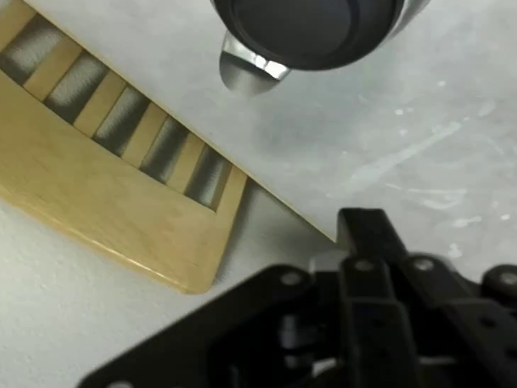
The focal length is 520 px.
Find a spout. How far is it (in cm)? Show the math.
Pixel: (248, 69)
Endpoints: (220, 55), (272, 87)
Span in pixels = sqrt((272 - 220)^2 + (87 - 55)^2) = 61 px
Actual span: about 3.4 cm
Distance from the camera = focal length * actual span / span in pixels = 520 * 3.4 / 61 = 29.0 cm
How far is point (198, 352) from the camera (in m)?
0.095
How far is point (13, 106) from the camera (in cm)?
54.0
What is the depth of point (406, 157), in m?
0.594
